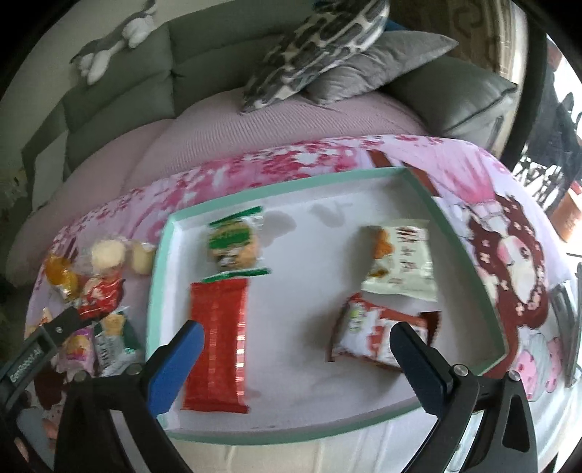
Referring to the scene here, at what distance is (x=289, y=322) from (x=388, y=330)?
0.267 ft

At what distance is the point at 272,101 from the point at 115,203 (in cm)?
40.0

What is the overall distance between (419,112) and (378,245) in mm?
419

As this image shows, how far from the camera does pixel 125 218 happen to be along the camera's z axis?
0.298m

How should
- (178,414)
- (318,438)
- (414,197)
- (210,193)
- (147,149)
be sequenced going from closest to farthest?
(318,438), (178,414), (414,197), (210,193), (147,149)

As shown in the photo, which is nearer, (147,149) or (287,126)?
(287,126)

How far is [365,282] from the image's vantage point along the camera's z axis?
17.8 centimetres

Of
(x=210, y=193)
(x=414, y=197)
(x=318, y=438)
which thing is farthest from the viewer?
(x=210, y=193)

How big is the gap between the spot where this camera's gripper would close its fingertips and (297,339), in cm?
5.5

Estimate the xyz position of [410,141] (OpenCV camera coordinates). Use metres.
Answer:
(0.201, -0.202, 0.315)

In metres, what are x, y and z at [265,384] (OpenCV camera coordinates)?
(-0.024, 0.101, 0.157)

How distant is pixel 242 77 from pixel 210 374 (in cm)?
92.8

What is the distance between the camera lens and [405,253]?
182 millimetres

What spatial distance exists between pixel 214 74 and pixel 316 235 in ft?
2.827

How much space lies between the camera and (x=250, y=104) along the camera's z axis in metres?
0.407

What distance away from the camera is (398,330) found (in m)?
0.091

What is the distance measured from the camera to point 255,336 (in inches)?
7.06

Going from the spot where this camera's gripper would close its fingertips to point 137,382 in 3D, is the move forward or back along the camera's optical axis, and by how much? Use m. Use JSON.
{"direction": "back", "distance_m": 0.076}

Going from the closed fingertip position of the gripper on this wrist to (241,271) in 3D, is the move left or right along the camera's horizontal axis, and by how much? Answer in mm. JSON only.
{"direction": "left", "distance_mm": 51}

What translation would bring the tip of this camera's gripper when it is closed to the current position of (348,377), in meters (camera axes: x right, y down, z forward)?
(0.040, 0.057, 0.024)

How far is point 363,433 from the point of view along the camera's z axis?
12.5 centimetres

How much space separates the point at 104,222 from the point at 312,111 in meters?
0.468

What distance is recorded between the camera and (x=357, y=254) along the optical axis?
0.690 feet

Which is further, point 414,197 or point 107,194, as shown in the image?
point 107,194

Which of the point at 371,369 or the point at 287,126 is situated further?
the point at 287,126

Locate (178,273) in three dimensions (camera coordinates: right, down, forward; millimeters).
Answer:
(-129, 18, 223)

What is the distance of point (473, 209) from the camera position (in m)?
0.226
